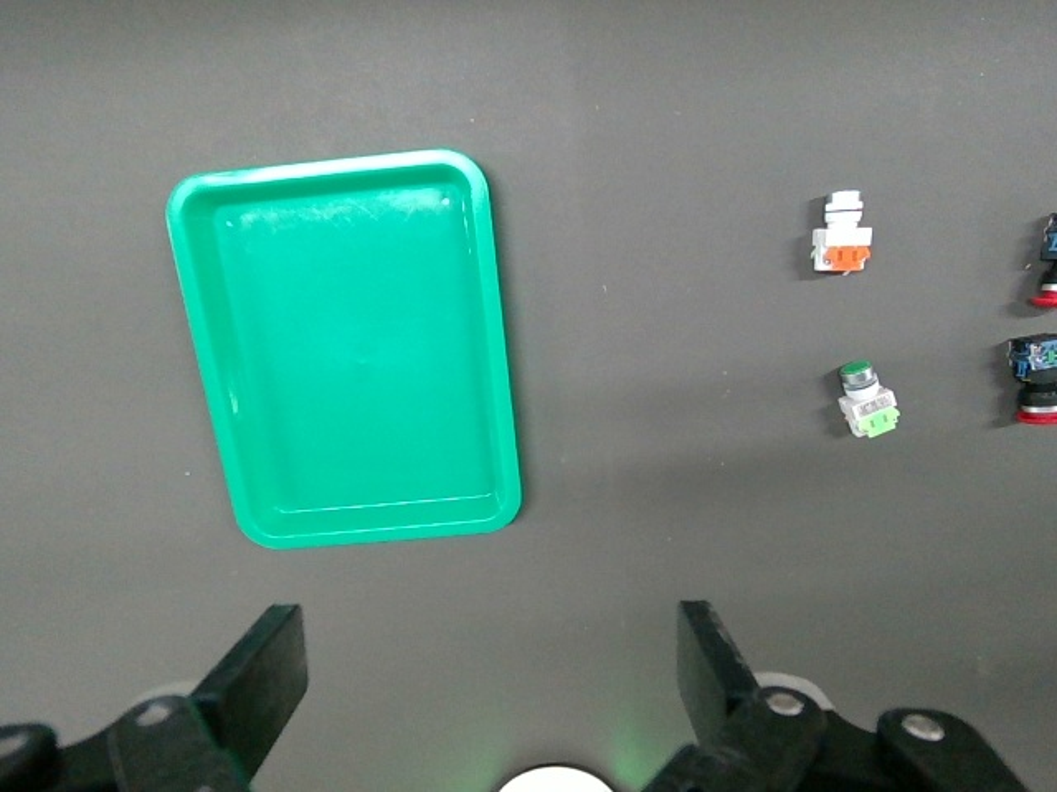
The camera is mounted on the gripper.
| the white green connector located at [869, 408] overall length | 2.7 in. |
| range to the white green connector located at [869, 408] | 21.6 in. |
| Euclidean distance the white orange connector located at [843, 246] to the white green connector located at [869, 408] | 5.5 in. |
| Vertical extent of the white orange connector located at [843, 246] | 1.1 in. |
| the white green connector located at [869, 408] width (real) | 1.6 in. |
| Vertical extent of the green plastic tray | 1.2 in. |
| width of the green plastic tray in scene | 10.3 in. |
